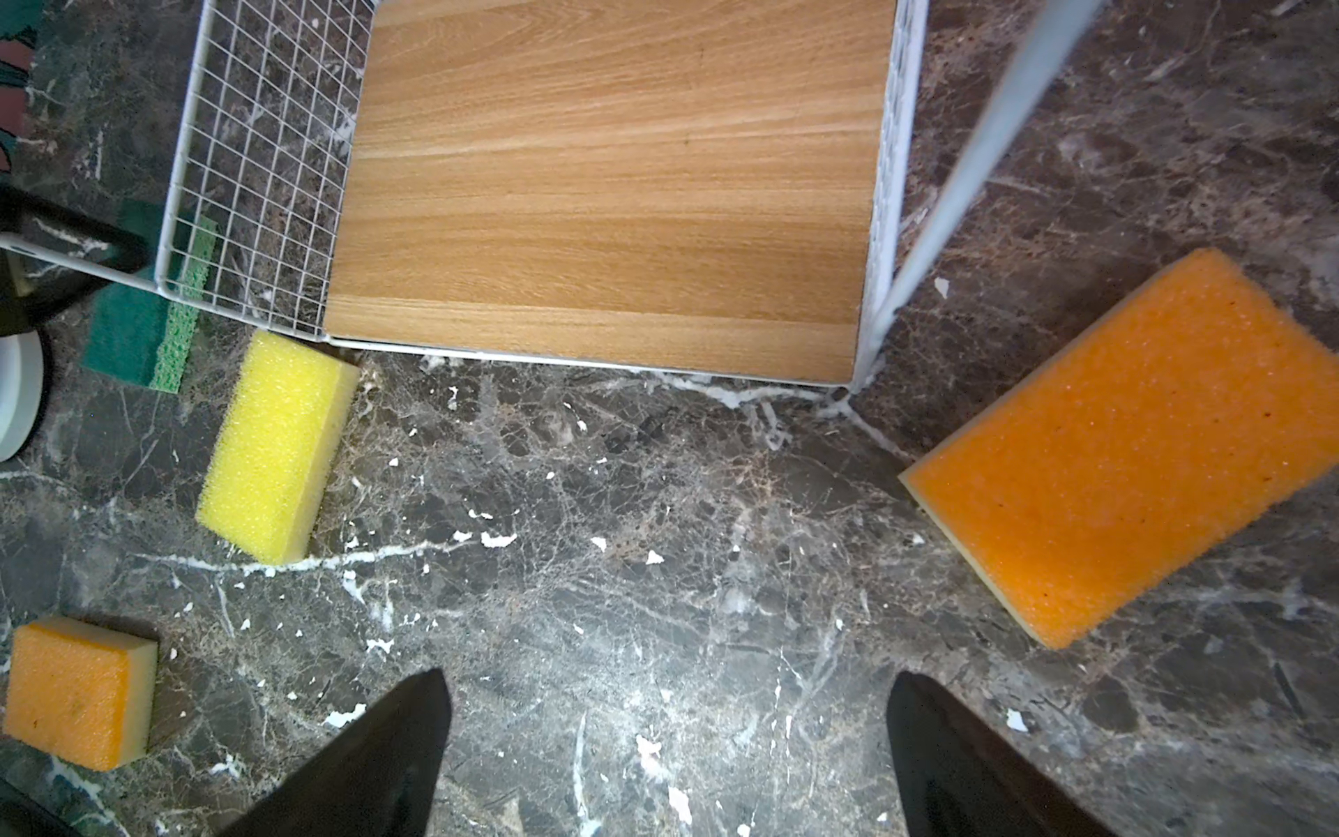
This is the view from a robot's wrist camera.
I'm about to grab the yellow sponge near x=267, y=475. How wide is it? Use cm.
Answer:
About 7.2 cm
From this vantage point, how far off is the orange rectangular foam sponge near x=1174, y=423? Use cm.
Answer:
About 15.2 cm
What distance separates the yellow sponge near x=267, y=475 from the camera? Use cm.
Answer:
About 26.9 cm
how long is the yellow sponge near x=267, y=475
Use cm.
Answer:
About 11.5 cm
